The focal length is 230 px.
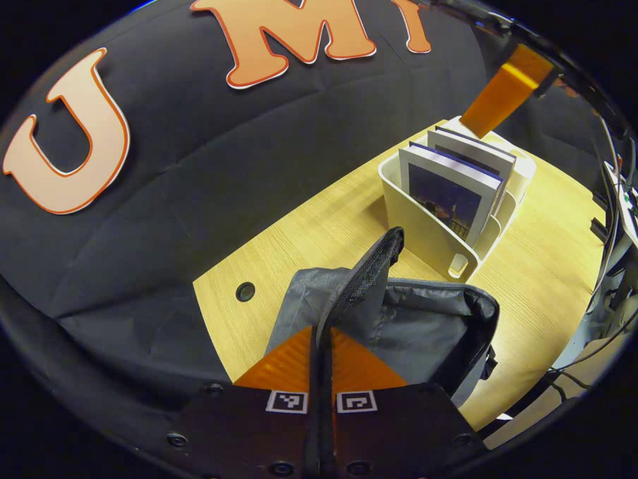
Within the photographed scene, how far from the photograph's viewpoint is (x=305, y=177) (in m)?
0.580

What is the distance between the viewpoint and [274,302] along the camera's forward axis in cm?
49.2

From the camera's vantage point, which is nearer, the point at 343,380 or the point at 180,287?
the point at 343,380

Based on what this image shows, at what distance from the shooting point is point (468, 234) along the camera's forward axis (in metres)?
0.321

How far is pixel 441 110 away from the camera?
2.302 ft

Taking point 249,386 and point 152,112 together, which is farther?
point 152,112

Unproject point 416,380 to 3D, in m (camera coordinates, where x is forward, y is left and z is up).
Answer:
(0.289, -0.169, -0.274)

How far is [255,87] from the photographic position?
311 mm

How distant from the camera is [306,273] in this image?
1.566ft

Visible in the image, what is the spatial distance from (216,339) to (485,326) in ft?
1.907

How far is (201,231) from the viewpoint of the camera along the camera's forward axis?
489 millimetres

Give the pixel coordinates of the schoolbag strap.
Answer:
[369,269]

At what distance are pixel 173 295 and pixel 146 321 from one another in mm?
173

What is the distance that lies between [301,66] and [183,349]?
91.2 cm

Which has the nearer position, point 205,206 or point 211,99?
point 211,99

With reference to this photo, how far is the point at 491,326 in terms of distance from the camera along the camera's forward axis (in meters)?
0.267

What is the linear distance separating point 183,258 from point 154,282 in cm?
12.5

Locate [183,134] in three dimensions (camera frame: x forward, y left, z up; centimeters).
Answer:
(30.1, 23.4, 20.7)
